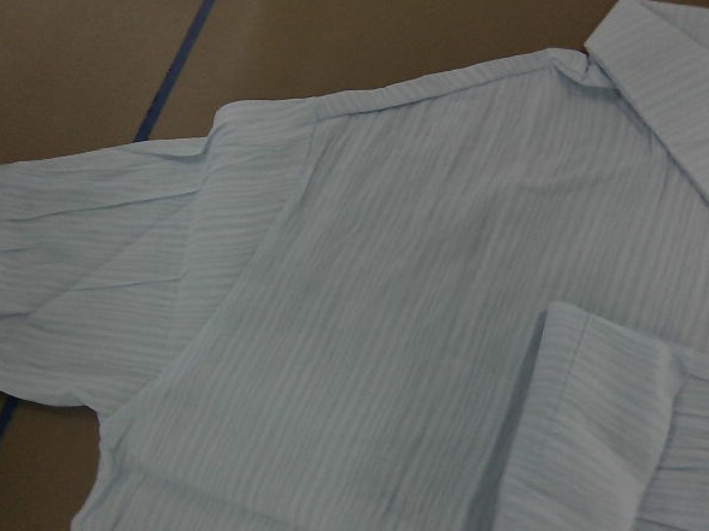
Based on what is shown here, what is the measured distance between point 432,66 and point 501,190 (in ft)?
0.303

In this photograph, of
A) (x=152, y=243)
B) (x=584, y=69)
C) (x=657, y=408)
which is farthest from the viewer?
(x=152, y=243)

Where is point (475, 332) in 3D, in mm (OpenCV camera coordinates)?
(59, 33, 273)

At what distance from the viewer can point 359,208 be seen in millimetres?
312

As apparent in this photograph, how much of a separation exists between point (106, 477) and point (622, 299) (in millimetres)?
276

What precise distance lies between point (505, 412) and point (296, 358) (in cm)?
10.8

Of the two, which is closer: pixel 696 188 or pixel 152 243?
pixel 696 188

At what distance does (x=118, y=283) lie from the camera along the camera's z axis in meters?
0.334

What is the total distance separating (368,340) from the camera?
28.6 cm

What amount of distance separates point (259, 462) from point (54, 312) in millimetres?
165

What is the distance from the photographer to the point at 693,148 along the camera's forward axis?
10.91 inches

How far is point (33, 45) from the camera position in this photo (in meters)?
0.423

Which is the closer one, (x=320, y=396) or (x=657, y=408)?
(x=657, y=408)

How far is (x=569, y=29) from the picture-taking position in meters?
0.318

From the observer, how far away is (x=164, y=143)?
0.359m

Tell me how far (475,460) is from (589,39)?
234 millimetres

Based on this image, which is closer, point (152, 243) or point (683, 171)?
point (683, 171)

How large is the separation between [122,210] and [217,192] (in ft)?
0.216

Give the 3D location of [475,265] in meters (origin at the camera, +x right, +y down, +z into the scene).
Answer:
(0.062, 0.000, 0.285)

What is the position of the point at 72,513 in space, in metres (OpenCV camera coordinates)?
(-0.150, 0.132, 0.292)

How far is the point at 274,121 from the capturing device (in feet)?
1.131

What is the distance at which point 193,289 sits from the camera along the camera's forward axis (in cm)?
32.0

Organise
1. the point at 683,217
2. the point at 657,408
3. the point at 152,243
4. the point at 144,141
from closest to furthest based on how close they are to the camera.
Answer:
the point at 657,408 < the point at 683,217 < the point at 152,243 < the point at 144,141
